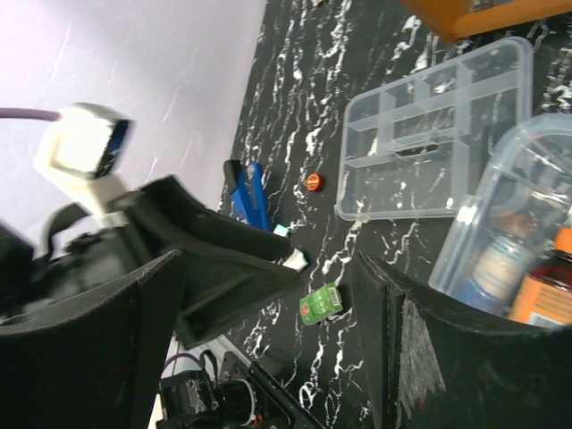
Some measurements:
What would the coordinates of the orange label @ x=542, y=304 be in the camera's reference frame (x forward, y right, z down), in cm?
(23.3, 17.2, 5.8)

